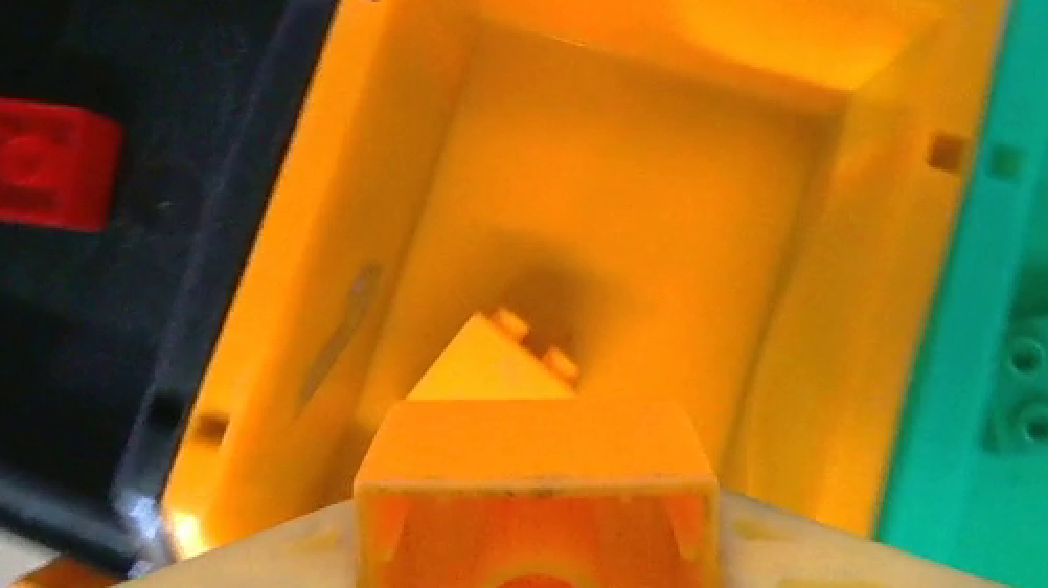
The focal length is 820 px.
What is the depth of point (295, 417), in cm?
17.4
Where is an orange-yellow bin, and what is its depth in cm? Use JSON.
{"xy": [620, 65], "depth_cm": 22.5}
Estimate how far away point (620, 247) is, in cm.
22.3
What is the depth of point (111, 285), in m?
0.233
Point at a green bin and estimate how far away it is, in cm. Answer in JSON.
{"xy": [975, 317], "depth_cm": 14.2}
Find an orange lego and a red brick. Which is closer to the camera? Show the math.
Orange lego: at (540, 557), depth ≈ 7.3 cm
Red brick: at (34, 162), depth ≈ 21.5 cm
Compare the depths: 7.3 < 21.5
Closer: orange lego
